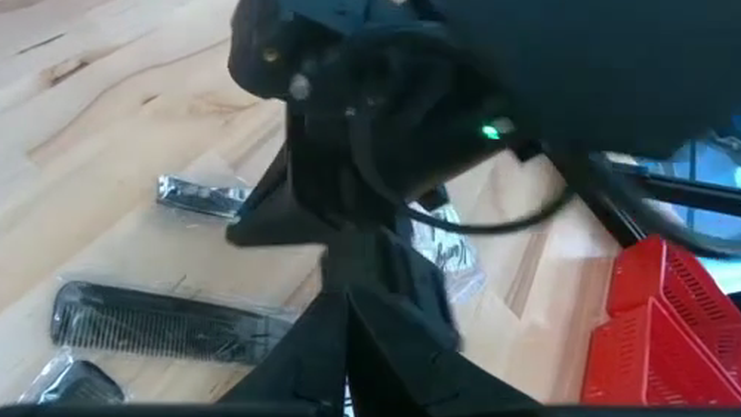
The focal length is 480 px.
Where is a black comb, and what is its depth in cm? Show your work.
Location: (108, 318)
Edge pixels: (166, 355), (175, 298)
Apparent size = √((175 − 166)² + (355 − 298)²) = 58 px
Physical size ≈ 2.8 cm
Depth = focal length × physical size / apparent size = 480 × 2.8 / 58 = 23.2 cm
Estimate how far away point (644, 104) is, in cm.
8.7
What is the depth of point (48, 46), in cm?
26.1
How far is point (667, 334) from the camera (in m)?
0.42
